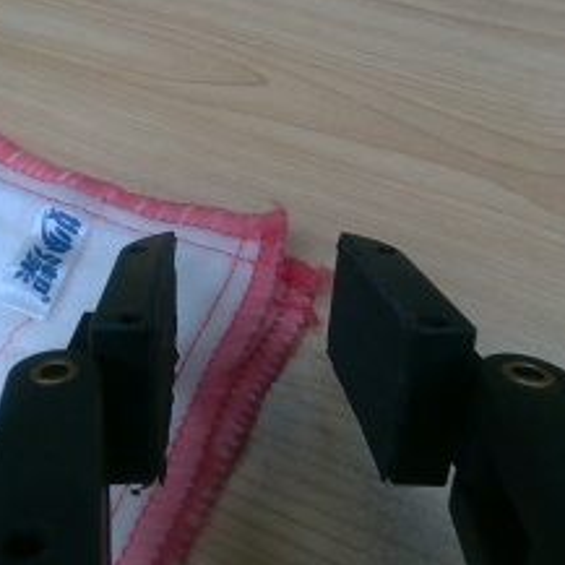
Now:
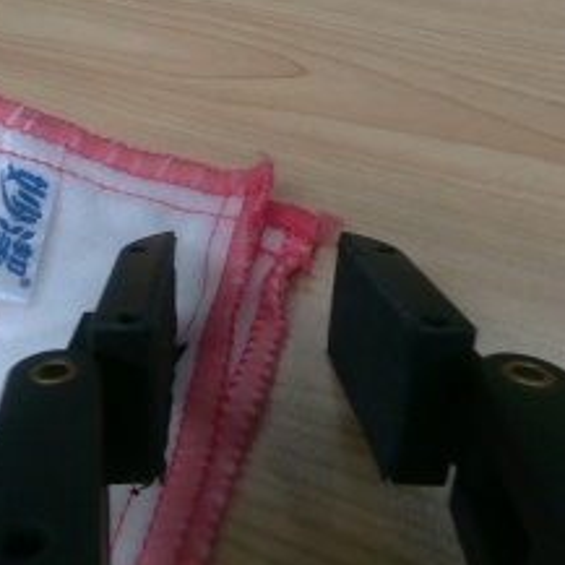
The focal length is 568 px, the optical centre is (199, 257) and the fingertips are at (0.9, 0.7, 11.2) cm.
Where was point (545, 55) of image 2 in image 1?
[467, 84]
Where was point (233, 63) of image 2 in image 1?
[202, 70]
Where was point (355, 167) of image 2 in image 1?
[300, 165]
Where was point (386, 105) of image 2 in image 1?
[331, 115]
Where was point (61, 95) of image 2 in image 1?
[48, 85]
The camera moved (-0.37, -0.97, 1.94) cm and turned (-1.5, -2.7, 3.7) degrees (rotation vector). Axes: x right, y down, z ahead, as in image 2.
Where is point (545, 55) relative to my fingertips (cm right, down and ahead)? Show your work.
In image 1: (467, 84)
Lens distortion: small
Without the rotation = (467, 84) rotated by (1.5, 2.7, -3.7) degrees = (490, 45)
Shift in x = 490 − 545 = -55 px
Pixels from centre = 490 − 199 = 291 px
Depth = (focal length × move right − pixels from centre × move ahead) / shift = (568 × (-0.37) − 291 × 1.94) / (-55) = (-210.16 − 564.54) / (-55) = -774.7 / (-55) = 14.1 cm
Right of the camera = (x − centre x) × depth / focal length = (545 − 199) × 14.1 / 568 = 8.6 cm
Down from the camera = (y − centre y) × depth / focal length = (55 − 257) × 14.1 / 568 = -5.0 cm
Offset = (right, down, depth) − fingertips = (8.6, -5.0, 14.1) − (0.9, 0.7, 11.2) = (7.7, -5.7, 2.9) cm
Between the fingers? no
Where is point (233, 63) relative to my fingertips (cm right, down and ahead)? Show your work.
In image 1: (202, 70)
Lens distortion: small
Without the rotation = (202, 70) rotated by (1.5, 2.7, -3.7) degrees = (216, 53)
Shift in x = 216 − 233 = -17 px
Pixels from centre = 216 − 199 = 17 px
Depth = (focal length × move right − pixels from centre × move ahead) / shift = (568 × (-0.37) − 17 × 1.94) / (-17) = (-210.16 − 32.98) / (-17) = -243.14 / (-17) = 14.3 cm
Right of the camera = (x − centre x) × depth / focal length = (233 − 199) × 14.3 / 568 = 0.9 cm
Down from the camera = (y − centre y) × depth / focal length = (63 − 257) × 14.3 / 568 = -4.9 cm
Offset = (right, down, depth) − fingertips = (0.9, -4.9, 14.3) − (0.9, 0.7, 11.2) = (0.0, -5.6, 3.1) cm
Between the fingers? no
